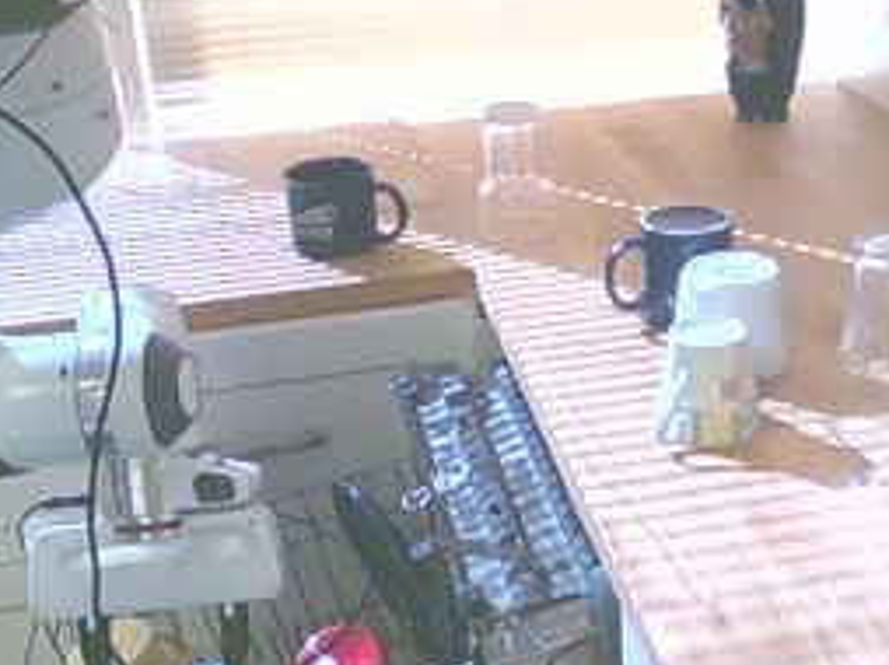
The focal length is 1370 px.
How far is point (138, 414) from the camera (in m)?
0.958
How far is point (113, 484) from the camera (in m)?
1.047
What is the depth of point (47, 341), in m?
0.977
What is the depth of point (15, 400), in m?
0.948
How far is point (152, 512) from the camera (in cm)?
105.0
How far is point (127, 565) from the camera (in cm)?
107.3
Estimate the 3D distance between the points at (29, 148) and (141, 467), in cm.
31.3
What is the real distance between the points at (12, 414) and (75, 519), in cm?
15.7
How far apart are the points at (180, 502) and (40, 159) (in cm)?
33.0
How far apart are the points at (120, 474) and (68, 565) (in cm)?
9.3
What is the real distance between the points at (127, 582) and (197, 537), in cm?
6.5
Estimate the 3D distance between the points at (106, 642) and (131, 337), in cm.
26.9
